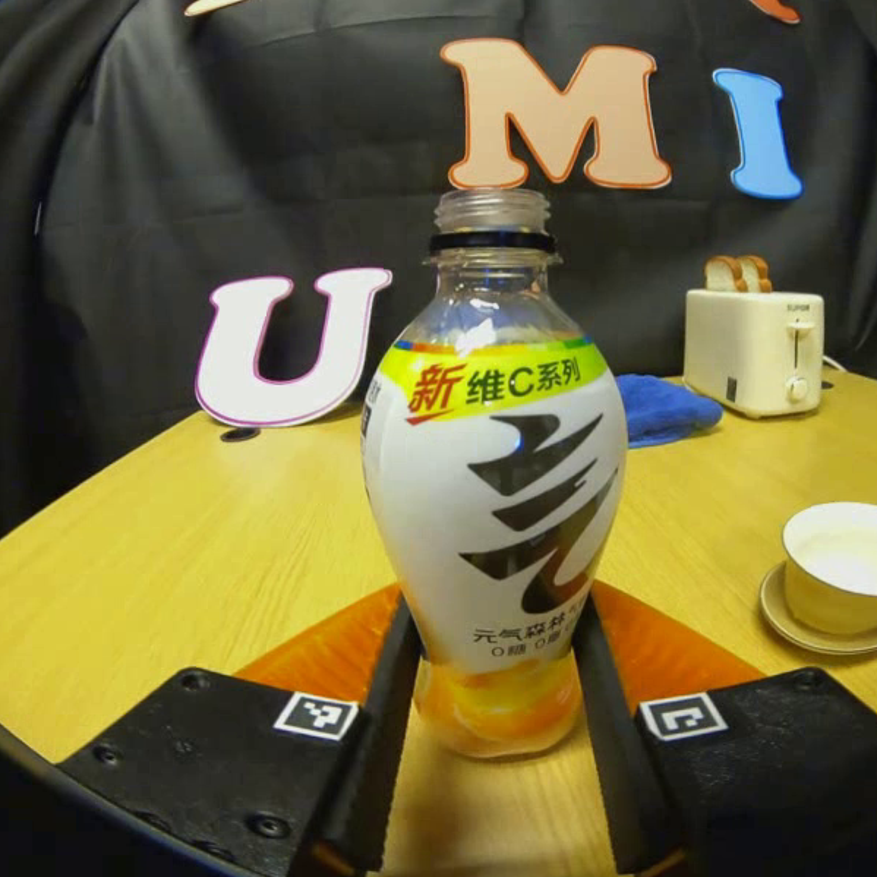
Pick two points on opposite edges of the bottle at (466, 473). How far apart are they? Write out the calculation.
True span: about 5.3 cm
Opposite edges: (366, 482), (624, 461)
Span in pixels = sqrt((624 - 366)^2 + (482 - 461)^2) = 259 px
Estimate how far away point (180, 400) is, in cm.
68.7
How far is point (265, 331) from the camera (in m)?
0.66
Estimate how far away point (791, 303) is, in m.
0.47
